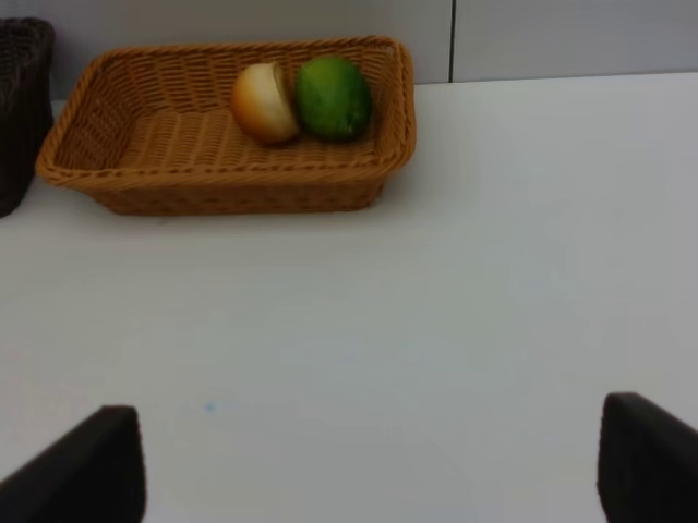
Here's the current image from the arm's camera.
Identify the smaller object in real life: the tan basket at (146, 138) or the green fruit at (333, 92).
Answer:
green fruit
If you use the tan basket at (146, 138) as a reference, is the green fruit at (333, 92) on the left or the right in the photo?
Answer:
right
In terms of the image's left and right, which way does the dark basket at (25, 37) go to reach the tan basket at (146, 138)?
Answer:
right
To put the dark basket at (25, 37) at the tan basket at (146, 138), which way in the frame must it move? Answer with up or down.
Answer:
down
